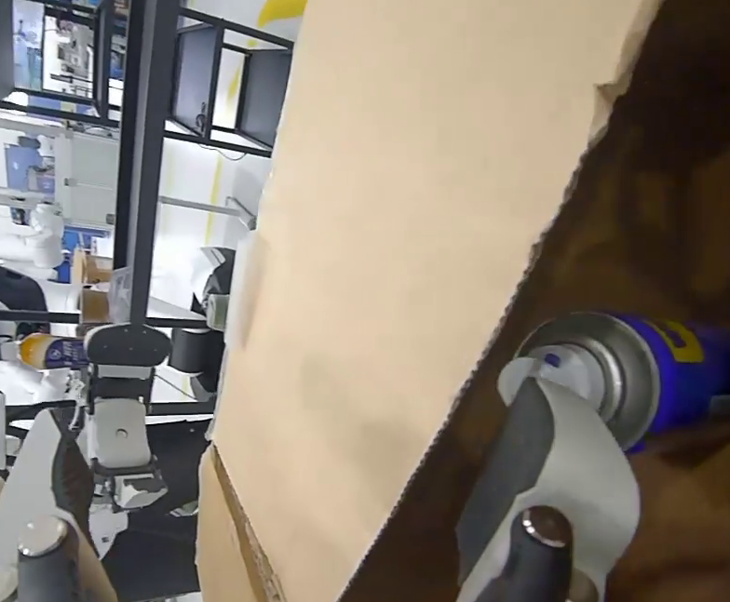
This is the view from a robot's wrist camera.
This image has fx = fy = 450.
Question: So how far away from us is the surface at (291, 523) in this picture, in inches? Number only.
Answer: 6.3

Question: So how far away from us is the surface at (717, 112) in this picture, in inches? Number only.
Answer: 7.8

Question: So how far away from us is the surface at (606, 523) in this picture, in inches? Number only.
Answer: 3.1

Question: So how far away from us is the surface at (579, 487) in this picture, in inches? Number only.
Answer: 3.2

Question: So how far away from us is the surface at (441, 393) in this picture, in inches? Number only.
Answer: 4.2

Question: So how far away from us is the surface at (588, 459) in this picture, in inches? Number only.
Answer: 3.3

